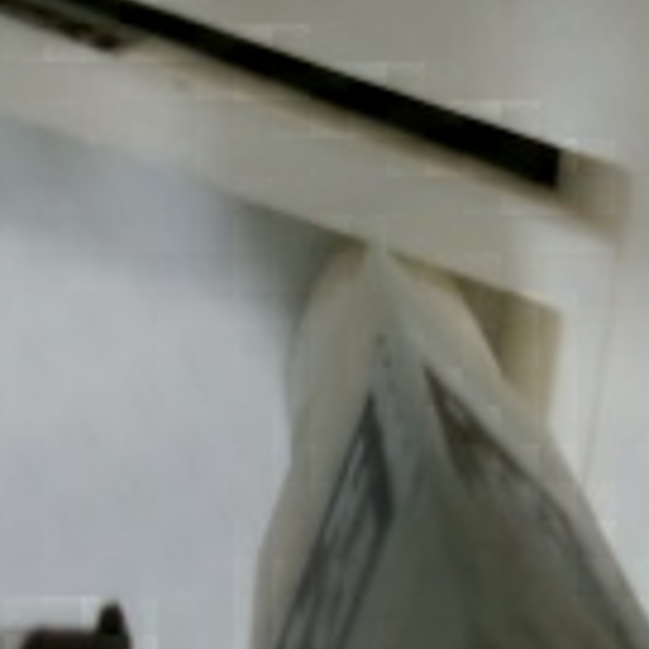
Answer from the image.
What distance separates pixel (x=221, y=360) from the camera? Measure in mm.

129

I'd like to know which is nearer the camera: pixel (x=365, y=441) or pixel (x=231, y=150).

pixel (x=365, y=441)

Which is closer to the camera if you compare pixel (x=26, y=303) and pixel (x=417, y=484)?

pixel (x=417, y=484)

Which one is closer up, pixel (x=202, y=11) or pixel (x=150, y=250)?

pixel (x=202, y=11)

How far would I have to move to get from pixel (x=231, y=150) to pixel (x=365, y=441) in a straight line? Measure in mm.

34

